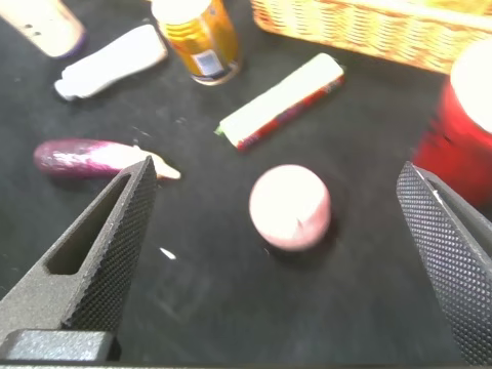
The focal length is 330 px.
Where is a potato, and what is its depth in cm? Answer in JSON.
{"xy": [291, 208], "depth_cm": 26.6}
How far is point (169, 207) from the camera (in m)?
0.34
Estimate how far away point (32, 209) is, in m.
0.39
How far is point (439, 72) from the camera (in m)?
0.31
